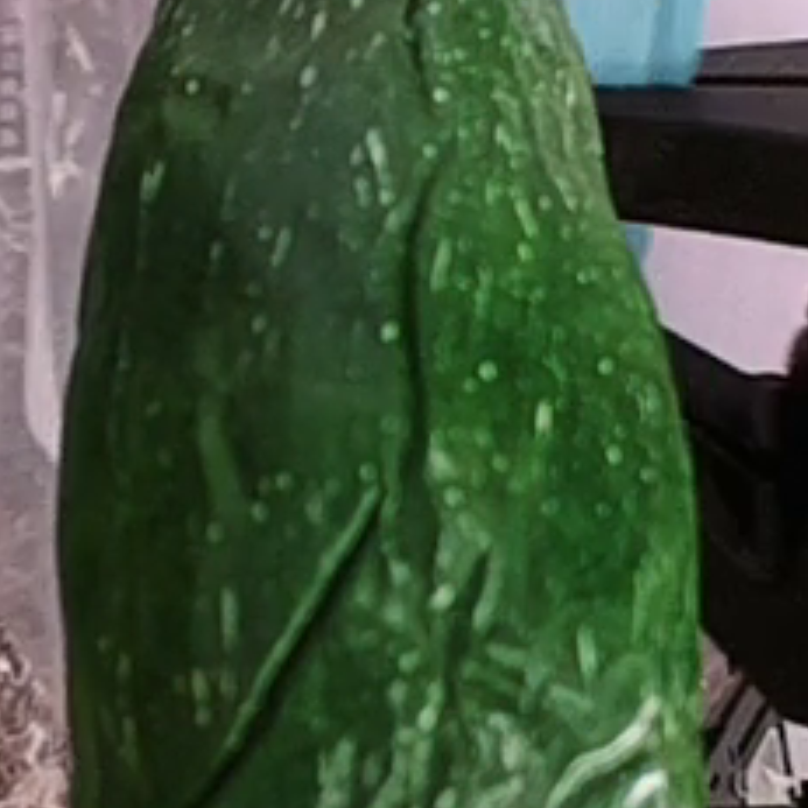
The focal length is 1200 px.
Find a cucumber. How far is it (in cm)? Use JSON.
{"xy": [379, 515], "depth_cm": 6.1}
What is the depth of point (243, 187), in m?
0.067
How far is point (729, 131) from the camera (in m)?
0.092
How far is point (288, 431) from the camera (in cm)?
6.2
